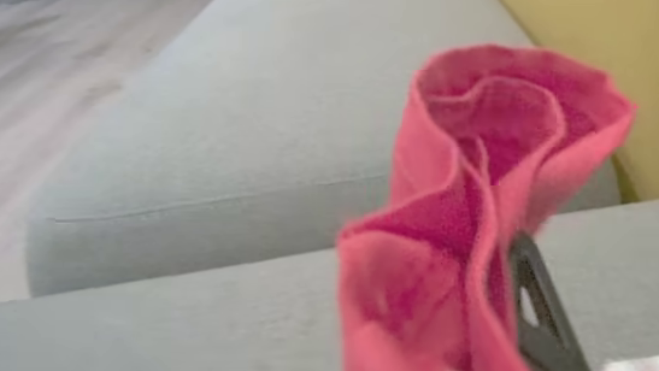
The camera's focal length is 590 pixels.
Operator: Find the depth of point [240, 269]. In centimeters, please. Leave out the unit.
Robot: 40.5
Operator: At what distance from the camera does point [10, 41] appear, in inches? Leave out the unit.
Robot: 111.0
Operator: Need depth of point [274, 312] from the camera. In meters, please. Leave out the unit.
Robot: 0.331
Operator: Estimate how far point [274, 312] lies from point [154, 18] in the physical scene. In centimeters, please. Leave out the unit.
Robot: 266.0
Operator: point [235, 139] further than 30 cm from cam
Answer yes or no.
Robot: Yes
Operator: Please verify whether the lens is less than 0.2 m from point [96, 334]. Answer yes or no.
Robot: No
